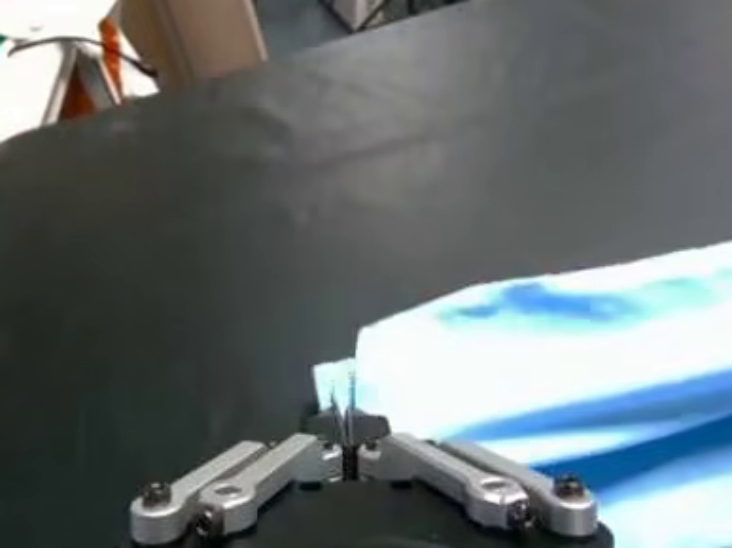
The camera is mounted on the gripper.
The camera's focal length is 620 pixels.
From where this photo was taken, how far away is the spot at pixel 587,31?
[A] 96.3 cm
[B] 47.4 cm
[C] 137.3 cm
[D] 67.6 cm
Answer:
B
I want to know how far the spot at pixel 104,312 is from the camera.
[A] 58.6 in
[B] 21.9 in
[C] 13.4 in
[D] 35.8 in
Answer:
C
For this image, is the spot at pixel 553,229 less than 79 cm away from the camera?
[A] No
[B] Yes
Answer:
B
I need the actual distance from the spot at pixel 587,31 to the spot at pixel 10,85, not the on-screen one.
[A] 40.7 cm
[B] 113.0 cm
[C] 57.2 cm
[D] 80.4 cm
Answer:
C
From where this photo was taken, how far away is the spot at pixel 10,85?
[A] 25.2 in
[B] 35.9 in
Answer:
A
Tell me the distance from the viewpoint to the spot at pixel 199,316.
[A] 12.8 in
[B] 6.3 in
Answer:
A
